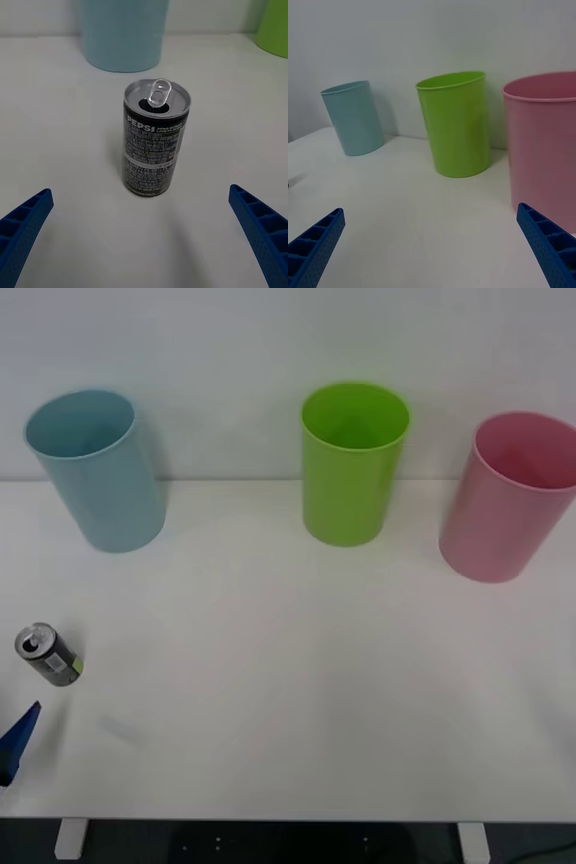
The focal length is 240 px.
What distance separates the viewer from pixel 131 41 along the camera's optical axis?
366 mm

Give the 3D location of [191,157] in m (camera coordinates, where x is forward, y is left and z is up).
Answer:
(0.259, -0.052, -0.015)

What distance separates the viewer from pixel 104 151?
0.849 feet

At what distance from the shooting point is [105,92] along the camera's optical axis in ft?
1.15

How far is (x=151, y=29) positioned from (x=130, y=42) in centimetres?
4.1

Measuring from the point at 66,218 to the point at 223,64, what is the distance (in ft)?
1.32

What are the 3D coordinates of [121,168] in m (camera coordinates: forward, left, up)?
(0.243, 0.023, -0.025)

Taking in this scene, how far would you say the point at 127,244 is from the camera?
0.615ft

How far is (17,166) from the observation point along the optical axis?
23.5cm

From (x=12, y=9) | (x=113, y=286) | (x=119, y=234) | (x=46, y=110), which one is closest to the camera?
(x=113, y=286)

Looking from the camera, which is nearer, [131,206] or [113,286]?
[113,286]

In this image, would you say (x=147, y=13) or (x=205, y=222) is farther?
(x=147, y=13)

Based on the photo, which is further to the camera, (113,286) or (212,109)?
(212,109)

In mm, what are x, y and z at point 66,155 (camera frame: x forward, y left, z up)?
(250, 82, -12)

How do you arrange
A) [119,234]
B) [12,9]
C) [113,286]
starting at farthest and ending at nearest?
[12,9], [119,234], [113,286]

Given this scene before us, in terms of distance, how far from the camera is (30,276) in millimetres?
167

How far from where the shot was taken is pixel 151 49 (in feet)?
1.29

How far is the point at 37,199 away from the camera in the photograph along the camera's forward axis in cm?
13.8

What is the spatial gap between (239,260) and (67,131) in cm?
21.4

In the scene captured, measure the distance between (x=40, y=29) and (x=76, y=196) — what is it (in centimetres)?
43.6

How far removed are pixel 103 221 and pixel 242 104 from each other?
0.27m

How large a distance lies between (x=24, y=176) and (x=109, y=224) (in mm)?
97

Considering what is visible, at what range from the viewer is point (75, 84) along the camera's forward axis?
36.5cm
